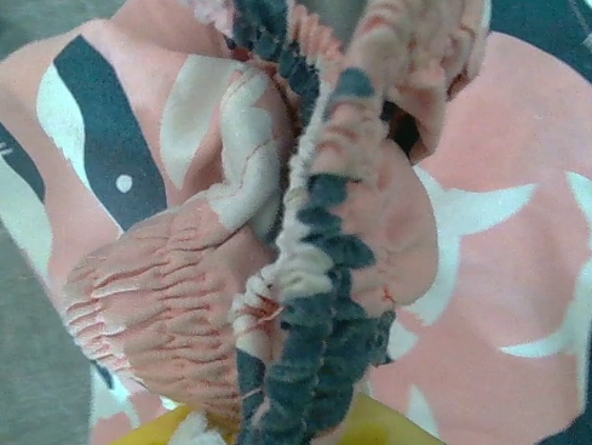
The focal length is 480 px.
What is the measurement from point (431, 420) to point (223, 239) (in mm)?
176

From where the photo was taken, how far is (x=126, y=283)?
7.8 cm

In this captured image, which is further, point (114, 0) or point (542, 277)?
point (114, 0)

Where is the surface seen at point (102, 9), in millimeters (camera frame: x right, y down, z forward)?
(-105, -116, 252)

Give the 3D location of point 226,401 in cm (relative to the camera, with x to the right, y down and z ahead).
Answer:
(-1.1, 2.9, 7.6)

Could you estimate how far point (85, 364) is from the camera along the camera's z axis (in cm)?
24.5

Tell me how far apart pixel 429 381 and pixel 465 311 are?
0.116 ft

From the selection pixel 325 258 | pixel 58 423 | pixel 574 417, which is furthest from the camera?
pixel 58 423

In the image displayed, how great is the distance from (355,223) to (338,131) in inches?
0.48

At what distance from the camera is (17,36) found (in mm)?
256

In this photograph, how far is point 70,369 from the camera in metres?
0.245

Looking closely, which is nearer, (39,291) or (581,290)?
(581,290)

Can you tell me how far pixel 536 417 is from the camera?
0.211 meters

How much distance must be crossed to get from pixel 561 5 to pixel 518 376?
16.2cm

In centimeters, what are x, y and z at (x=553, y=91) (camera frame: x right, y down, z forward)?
(11.2, -5.7, 21.7)

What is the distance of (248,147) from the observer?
8.0cm

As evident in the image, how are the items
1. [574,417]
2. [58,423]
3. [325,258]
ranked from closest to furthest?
[325,258] < [574,417] < [58,423]

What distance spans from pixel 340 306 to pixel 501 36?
0.659 feet

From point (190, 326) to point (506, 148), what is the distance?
185 mm

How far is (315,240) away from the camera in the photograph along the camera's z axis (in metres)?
0.062

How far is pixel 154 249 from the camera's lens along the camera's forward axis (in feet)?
0.258

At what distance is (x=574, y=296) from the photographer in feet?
0.699

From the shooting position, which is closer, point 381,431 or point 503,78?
point 381,431
